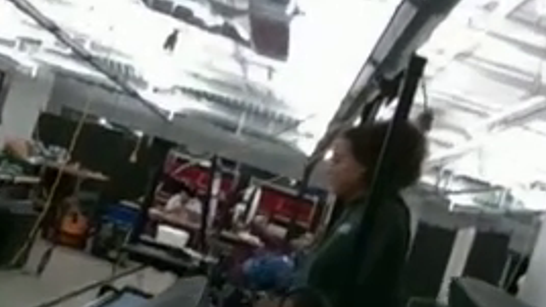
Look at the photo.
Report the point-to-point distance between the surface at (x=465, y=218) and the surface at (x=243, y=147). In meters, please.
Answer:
approximately 1.99 m
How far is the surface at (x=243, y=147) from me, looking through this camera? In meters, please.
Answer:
approximately 5.86 m
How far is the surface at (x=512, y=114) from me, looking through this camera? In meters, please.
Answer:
approximately 5.27 m
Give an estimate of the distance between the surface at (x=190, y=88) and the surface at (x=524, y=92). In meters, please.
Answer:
approximately 2.77 m
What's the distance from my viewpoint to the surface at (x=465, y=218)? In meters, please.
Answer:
approximately 5.37 m
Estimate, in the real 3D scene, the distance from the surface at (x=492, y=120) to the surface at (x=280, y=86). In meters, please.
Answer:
approximately 1.80 m
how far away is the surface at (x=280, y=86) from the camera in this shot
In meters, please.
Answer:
approximately 5.80 m
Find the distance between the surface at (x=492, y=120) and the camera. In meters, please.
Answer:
approximately 5.41 m
